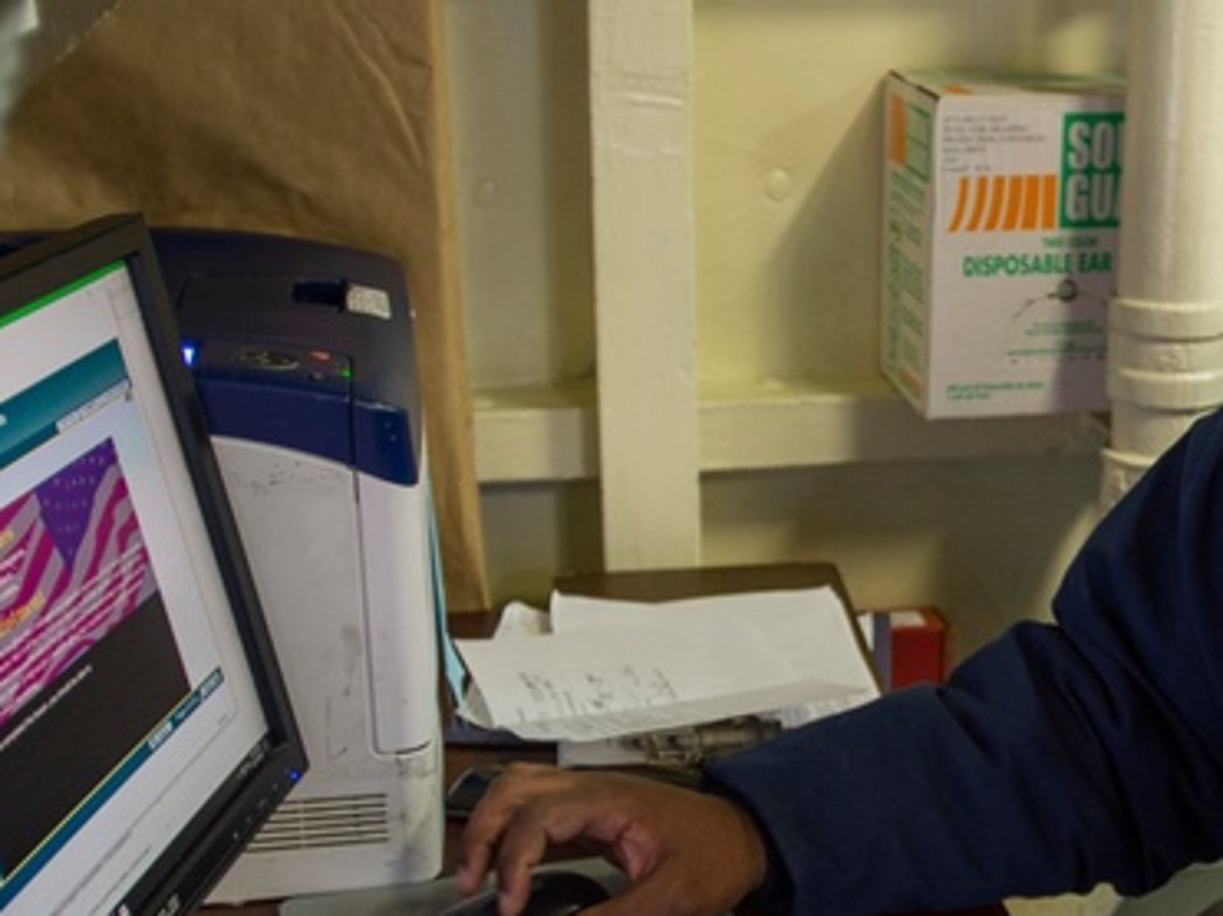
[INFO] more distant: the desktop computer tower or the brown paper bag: the brown paper bag
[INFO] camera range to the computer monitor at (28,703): 1.04 m
